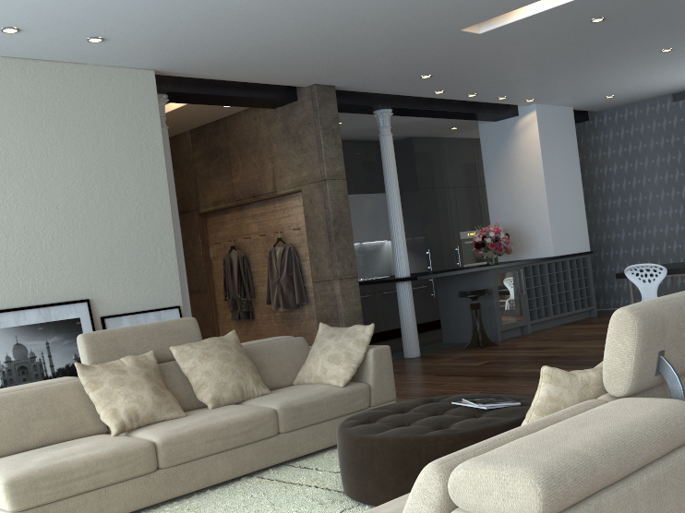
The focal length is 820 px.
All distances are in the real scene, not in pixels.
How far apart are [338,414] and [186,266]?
5529 mm

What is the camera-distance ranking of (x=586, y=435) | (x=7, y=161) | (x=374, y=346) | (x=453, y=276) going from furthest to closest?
(x=453, y=276) > (x=7, y=161) > (x=374, y=346) > (x=586, y=435)

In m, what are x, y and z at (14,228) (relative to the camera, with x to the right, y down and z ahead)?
(-2.40, -0.21, 6.15)

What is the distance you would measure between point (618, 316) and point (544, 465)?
0.76m

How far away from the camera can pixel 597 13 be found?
22.1ft

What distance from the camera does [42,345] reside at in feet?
20.1

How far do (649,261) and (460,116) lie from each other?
368 cm

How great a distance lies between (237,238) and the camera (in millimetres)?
9601

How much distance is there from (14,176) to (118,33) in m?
1.32

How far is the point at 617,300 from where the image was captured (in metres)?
12.1

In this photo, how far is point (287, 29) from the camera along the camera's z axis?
6.27 meters

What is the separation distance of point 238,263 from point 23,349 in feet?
12.1

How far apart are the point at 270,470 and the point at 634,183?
28.7ft

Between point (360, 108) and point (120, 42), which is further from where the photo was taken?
point (360, 108)

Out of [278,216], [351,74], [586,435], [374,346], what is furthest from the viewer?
[278,216]

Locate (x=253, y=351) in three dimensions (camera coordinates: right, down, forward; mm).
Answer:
(-597, 637, 5549)

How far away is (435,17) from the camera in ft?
21.0

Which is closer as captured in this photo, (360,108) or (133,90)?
(133,90)

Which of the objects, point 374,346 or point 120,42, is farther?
point 120,42

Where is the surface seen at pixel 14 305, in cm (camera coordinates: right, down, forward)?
(-238, 36, 610)

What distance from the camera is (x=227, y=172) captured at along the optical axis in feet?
31.0

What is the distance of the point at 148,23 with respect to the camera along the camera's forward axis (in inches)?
228

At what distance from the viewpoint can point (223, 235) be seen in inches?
386
